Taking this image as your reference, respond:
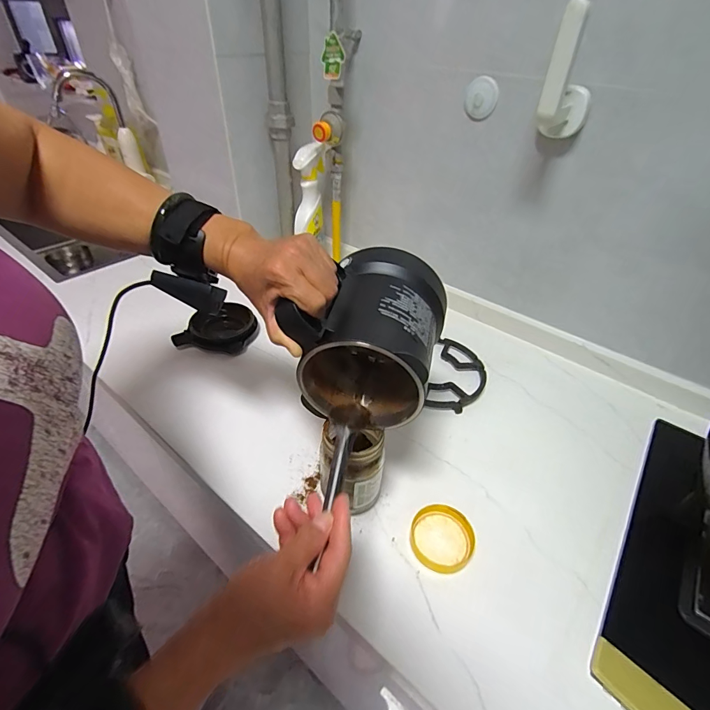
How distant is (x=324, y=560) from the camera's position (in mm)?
279

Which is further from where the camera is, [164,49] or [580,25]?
[164,49]

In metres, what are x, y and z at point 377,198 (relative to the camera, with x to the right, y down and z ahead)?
(0.047, -0.327, 0.818)

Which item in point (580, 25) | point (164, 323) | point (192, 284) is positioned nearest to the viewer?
point (192, 284)

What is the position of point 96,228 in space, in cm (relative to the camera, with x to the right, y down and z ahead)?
(-23.6, -11.6, 35.8)

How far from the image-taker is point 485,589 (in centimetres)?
42.7

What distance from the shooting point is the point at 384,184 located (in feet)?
2.65

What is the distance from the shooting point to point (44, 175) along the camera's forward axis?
0.33m

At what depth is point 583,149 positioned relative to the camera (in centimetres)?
57.0

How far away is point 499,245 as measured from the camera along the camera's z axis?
2.408ft

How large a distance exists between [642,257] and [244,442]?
25.94 inches

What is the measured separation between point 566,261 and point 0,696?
2.682 ft

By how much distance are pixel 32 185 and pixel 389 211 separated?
614mm

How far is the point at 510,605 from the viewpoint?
41.7 cm

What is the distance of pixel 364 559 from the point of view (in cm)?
44.4

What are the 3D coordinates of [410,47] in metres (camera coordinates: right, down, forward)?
(0.093, -0.514, 0.654)

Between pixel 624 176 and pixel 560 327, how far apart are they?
10.21 inches

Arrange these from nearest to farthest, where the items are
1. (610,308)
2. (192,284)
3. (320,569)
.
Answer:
(320,569), (192,284), (610,308)

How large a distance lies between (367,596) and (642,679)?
0.868 ft

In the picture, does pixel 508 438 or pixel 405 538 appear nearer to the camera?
pixel 405 538

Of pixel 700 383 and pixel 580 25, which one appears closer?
pixel 580 25

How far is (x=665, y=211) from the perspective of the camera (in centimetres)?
54.8

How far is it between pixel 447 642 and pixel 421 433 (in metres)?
0.26
